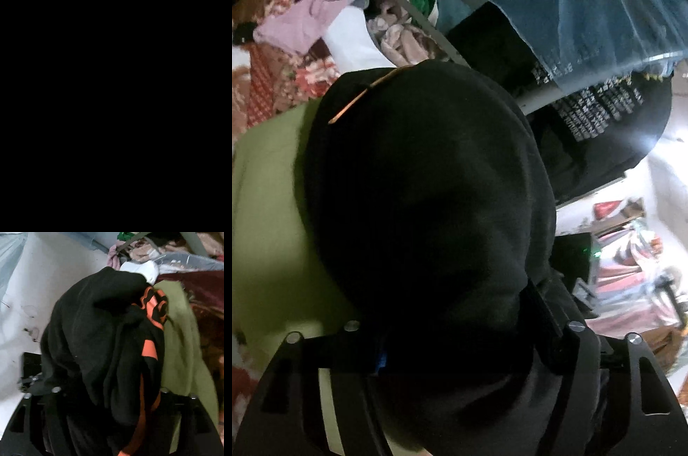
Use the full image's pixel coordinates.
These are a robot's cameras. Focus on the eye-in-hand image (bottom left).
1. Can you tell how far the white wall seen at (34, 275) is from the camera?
The white wall seen at (34, 275) sits about 26.1 inches away.
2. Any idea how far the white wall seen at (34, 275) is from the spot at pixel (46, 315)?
Close to 18.9 inches.
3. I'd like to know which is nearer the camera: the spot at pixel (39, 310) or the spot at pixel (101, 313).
The spot at pixel (101, 313) is in front.
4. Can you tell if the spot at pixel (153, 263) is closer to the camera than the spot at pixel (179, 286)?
No.
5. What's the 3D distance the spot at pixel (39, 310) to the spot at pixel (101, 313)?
It's about 46.1 inches.
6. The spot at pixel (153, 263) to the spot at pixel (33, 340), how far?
Estimated: 56.2 inches.
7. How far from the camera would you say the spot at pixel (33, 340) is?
Estimated at 42.6 inches.
